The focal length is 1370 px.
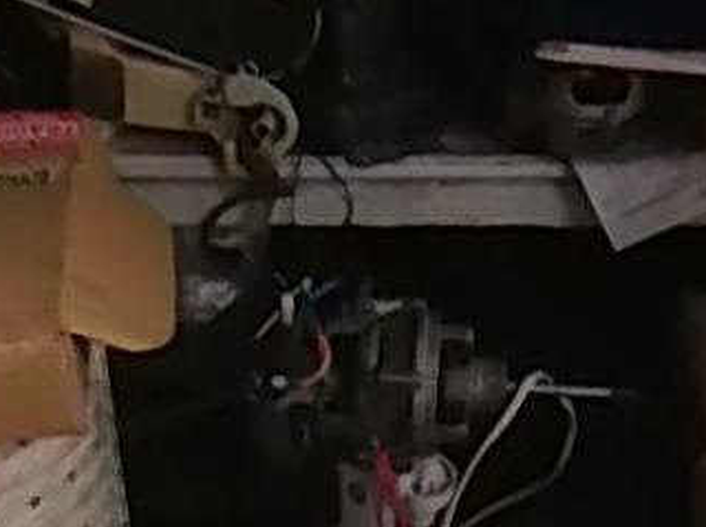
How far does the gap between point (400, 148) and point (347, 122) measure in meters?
0.052

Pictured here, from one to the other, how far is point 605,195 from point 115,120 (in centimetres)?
34.9

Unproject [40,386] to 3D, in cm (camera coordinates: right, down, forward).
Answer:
(-16.6, 6.6, 72.1)

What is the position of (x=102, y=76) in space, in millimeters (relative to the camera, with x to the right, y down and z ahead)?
(-177, -132, 971)

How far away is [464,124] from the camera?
0.964m

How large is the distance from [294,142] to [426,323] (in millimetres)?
274

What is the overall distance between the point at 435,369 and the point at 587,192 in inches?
10.55

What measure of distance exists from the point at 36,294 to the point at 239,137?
0.251 m

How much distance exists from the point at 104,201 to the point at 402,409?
25.3cm

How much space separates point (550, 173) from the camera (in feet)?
3.070

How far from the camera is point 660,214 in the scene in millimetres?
903

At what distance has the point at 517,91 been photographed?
0.924 meters

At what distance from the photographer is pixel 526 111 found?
3.033 feet

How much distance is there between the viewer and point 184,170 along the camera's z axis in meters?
0.985

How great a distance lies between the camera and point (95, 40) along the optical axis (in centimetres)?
95.6

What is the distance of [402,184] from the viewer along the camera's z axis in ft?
3.138

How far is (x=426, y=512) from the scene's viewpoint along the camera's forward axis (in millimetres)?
783

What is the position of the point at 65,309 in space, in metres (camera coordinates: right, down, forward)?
(-0.155, 0.025, 0.733)
